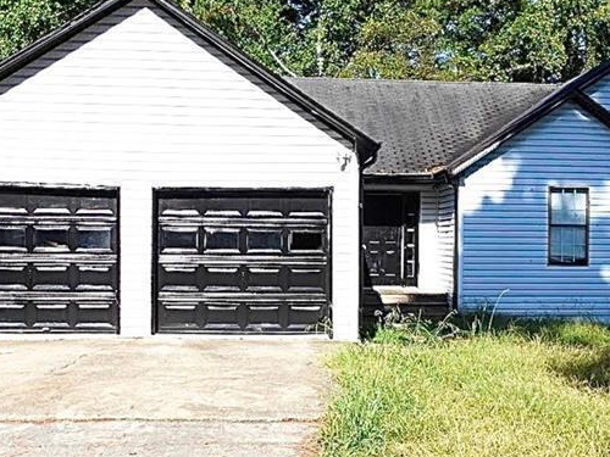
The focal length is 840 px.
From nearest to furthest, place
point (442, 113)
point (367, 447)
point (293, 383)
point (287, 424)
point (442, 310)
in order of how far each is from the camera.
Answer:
point (367, 447) → point (287, 424) → point (293, 383) → point (442, 310) → point (442, 113)

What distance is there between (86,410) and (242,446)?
75.6 inches

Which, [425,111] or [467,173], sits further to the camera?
[425,111]

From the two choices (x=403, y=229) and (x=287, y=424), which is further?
(x=403, y=229)

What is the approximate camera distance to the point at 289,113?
12711mm

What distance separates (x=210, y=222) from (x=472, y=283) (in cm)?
569

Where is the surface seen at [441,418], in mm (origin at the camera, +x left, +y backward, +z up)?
(-1090, -6619, -1528)

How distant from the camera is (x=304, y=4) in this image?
36.8 m

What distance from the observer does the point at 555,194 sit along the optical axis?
1609cm

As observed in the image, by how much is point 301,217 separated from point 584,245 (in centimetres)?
651

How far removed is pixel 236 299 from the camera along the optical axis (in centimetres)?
1281

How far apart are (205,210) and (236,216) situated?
468mm

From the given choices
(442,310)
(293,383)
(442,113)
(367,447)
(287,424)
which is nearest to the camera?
(367,447)

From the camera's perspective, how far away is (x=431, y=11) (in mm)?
33553

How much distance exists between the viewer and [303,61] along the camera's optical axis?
111 feet

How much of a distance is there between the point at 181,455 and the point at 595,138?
40.4 ft

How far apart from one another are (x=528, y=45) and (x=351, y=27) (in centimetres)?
763

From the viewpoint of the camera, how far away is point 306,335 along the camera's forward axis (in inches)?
503

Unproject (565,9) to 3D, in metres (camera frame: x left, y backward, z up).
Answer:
(-9.31, -29.38, 7.87)

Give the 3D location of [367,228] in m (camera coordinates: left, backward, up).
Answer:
(-1.33, -17.64, 0.00)

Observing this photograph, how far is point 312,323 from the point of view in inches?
503

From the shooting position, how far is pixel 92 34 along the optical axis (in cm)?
1285

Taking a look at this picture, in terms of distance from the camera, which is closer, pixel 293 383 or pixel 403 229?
pixel 293 383
